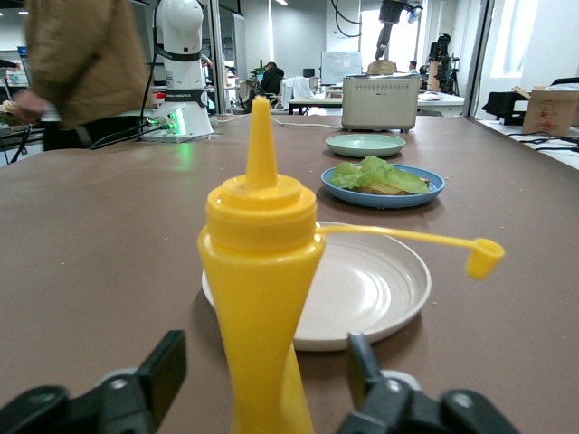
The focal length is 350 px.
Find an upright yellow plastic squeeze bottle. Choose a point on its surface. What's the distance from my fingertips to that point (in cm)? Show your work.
Where the fingertips would meet: at (268, 345), depth ≈ 16.4 cm
Upright yellow plastic squeeze bottle: at (261, 298), depth ≈ 11.2 cm
Ahead = object depth - fingertip depth = 11.2 - 16.4 = -5.2 cm
Right of the fingertips ≈ 0.1 cm
Down from the fingertips ≈ -3.4 cm
Total distance = sqrt(ahead^2 + right^2 + down^2) = sqrt((-5.2)^2 + 0.1^2 + (-3.4)^2) = 6.2 cm
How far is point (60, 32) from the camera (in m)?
0.993
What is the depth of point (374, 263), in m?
0.350
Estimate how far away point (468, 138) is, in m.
1.055
